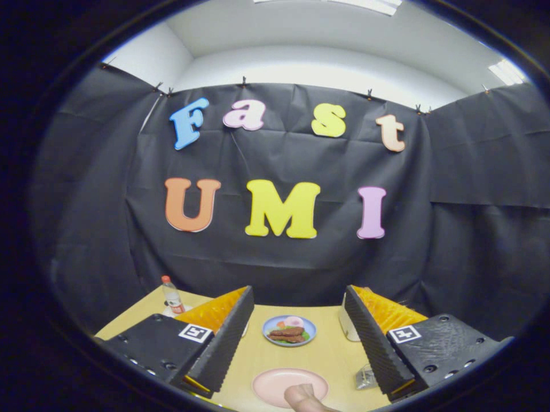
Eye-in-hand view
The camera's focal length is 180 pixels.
Query: depth from camera for the point at (376,173)
I need it in millimeters.
Result: 867
Query: Please verify whether the lens is less than 2000 millimeters from the point at (242,125).
Result: yes
Query: If I'm looking through this camera, how far away is the point at (413,190)? I need it in millimeters.
Result: 824
Query: Distance of the point at (413,190) relative to the point at (233,242)? I need it in millimeters.
Result: 1020
Query: If you measured straight from the point at (376,173) to the point at (321,340) with a ruler, what would you get? I need it in millimeters.
Result: 943
Query: Given the point at (327,197) and the point at (321,340), return the one farther from the camera.
Result: point at (327,197)
Query: Find the distance between the point at (233,242) and the camera. I need it in millimeters.
Result: 853
Query: Give me the range from the camera to the point at (200,284). I need it in millimeters.
Result: 836
